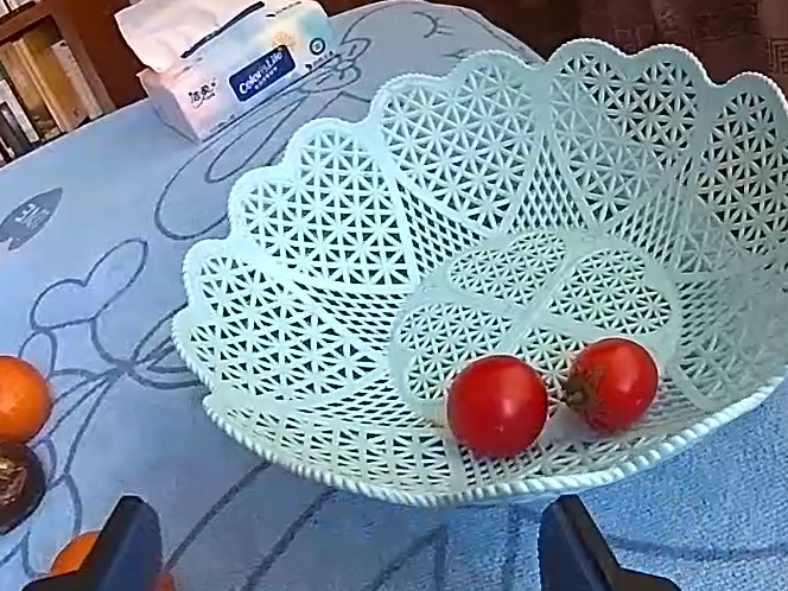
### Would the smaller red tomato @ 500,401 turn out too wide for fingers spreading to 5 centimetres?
No.

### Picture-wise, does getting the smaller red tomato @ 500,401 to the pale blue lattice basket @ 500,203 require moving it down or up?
up

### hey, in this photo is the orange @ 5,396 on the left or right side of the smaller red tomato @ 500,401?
left

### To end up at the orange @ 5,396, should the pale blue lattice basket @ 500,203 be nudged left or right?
left

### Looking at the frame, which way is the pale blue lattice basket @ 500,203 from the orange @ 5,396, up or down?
up

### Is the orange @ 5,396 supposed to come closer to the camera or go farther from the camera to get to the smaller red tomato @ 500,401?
closer

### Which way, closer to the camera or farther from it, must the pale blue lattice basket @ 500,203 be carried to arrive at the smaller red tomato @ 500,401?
closer

